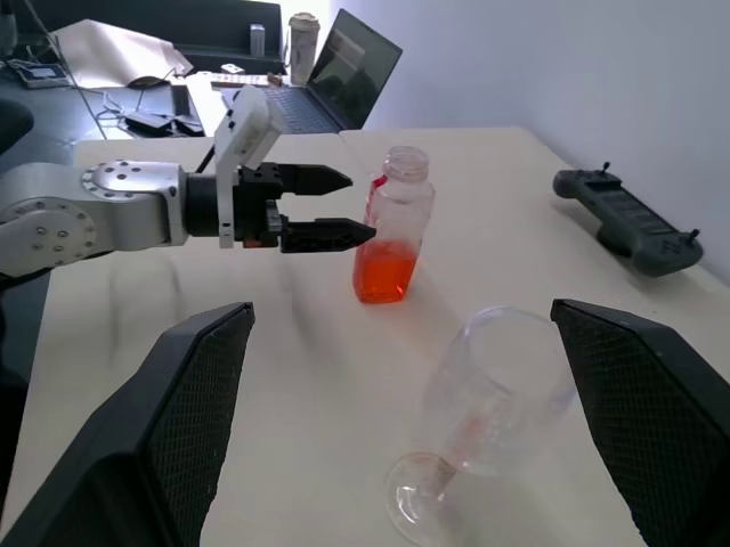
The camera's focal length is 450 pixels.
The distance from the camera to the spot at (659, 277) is 578 mm.
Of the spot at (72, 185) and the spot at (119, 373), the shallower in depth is the spot at (72, 185).
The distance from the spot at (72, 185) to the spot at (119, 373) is 150 mm.
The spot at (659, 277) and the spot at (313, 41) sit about 1053 mm from each other.
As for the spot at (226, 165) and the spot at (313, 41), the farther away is the spot at (313, 41).
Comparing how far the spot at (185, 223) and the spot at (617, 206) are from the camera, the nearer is the spot at (185, 223).
